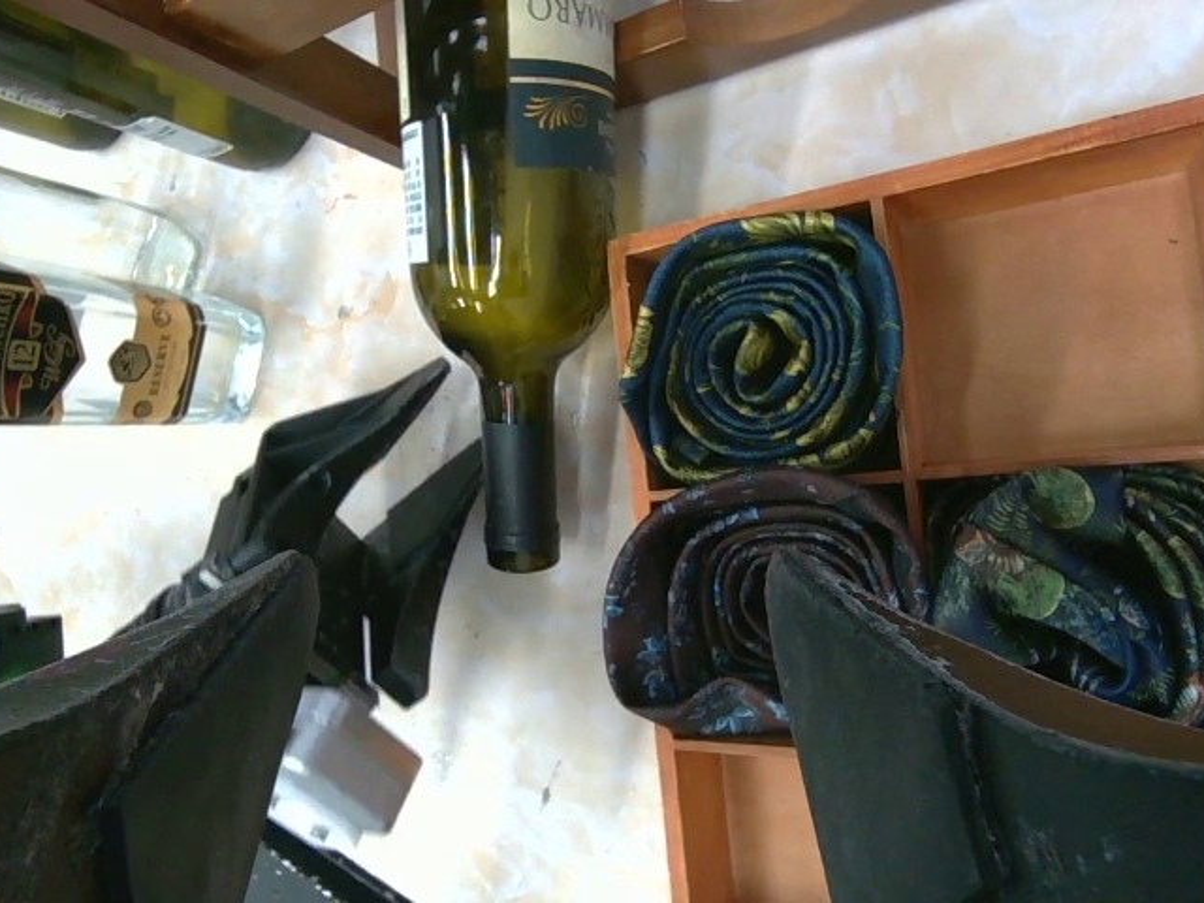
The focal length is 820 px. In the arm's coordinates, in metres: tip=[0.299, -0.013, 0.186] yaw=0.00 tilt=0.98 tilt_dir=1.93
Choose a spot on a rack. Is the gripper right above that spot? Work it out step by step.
Rack: at (1124, 258)
Going straight down, the gripper lands at: (720, 531)
Offset right in the image ~ 0.112 m
Offset up in the image ~ 0.084 m
Image right, in the arm's axes = (cos(yaw), sin(yaw)) = (cos(0.00), sin(0.00)) = (1.000, 0.000)
Image up, in the arm's axes = (-sin(yaw), cos(yaw)) = (0.000, 1.000)
Move = offset right * image right + offset up * image up = 0.112 * (1.000, 0.000) + 0.084 * (0.000, 1.000) = (0.112, 0.084) m
Goal = tip + move = (0.299, -0.013) + (0.112, 0.084) = (0.411, 0.071) m
Length of the move = sqrt(0.112**2 + 0.084**2) = 0.140 m
Lined up (within 0.02 m)? 0.140 >= 0.02, so no
